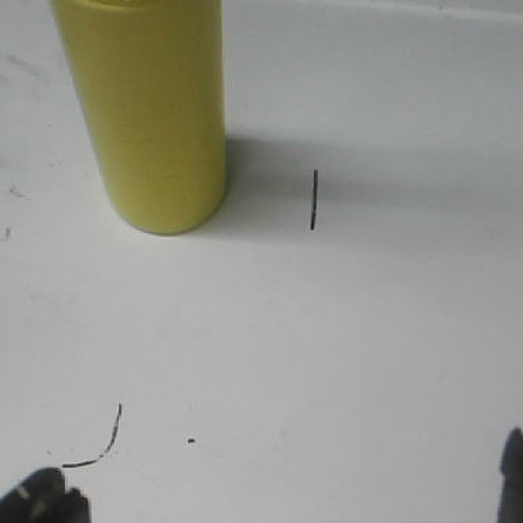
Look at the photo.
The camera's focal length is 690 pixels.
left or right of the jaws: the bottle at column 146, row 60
Left
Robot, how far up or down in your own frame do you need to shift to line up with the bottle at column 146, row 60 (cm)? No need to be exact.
Up by 7 centimetres
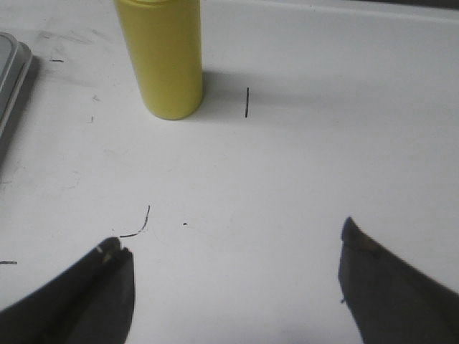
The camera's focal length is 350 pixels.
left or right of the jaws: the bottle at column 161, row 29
Left
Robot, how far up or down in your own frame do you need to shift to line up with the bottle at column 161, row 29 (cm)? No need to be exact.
Up by 7 centimetres
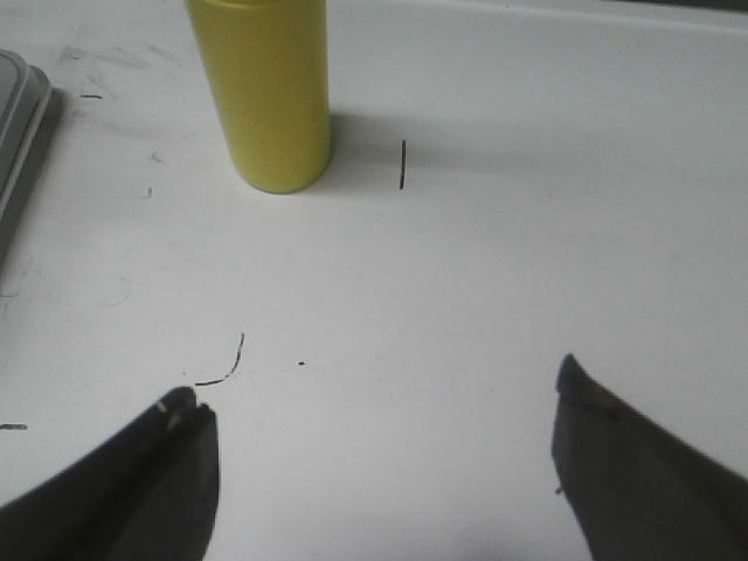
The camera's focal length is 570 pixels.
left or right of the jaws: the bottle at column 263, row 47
Left
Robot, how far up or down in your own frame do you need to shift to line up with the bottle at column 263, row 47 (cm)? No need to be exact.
Up by 7 centimetres
